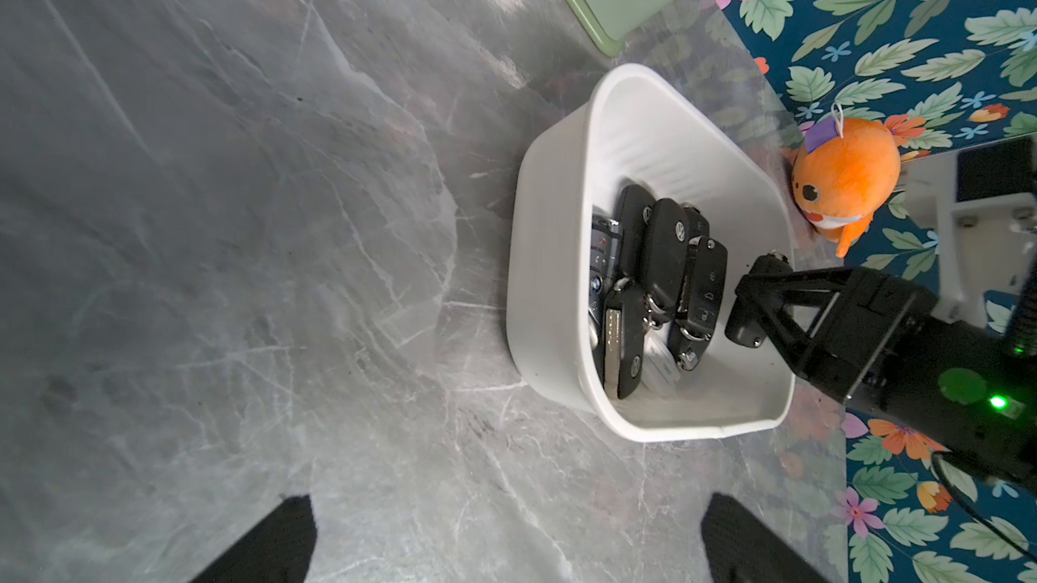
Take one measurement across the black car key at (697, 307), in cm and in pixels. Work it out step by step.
True size ≈ 9.2 cm
Opposite edges: (684, 369), (713, 239)
Size in the image = √((713 - 684)² + (369 - 239)²) = 133 px
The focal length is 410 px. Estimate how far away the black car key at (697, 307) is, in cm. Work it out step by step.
Depth = focal length · true size / size in the image = 410 · 9.2 / 133 = 28.4 cm
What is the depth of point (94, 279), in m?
0.12
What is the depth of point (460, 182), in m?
0.20
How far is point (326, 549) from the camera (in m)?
0.15
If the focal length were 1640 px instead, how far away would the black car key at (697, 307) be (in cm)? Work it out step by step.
Depth = focal length · true size / size in the image = 1640 · 9.2 / 133 = 113.4 cm
